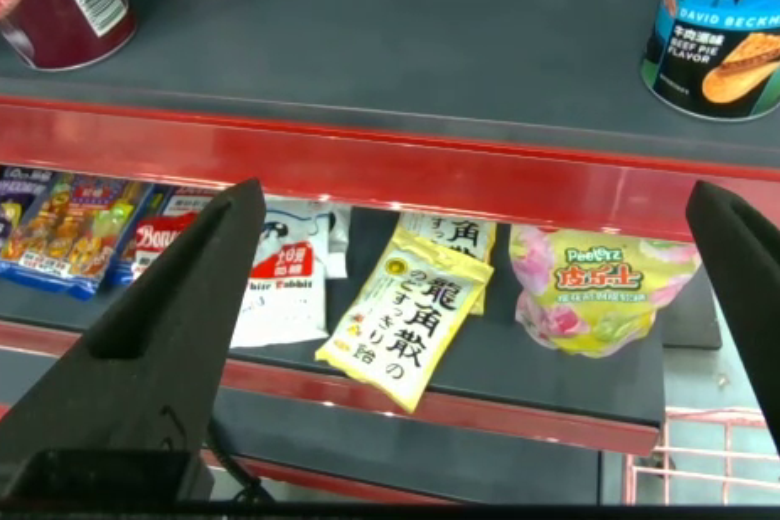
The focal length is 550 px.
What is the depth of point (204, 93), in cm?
27.8
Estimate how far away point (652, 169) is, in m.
0.243
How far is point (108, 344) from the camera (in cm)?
7.9
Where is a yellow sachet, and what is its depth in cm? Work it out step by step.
Location: (396, 327)
Edge pixels: (364, 381), (443, 247)
Apparent span = √((443 - 364)² + (381 - 247)²) = 156 px
Physical span ≈ 18.6 cm
Depth = focal length · physical span / apparent span = 550 · 18.6 / 156 = 65.6 cm
